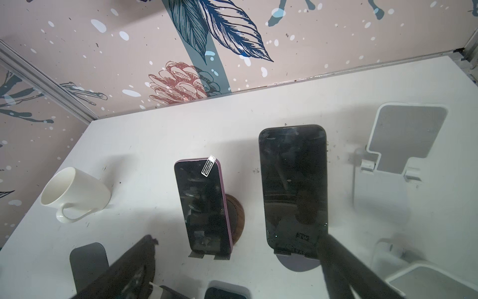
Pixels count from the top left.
In terms of depth, which comes first from the camera: the white mug or the phone at pixel <201, 189>? the phone
The length of the phone at pixel <201, 189> is what? approx. 144 millimeters
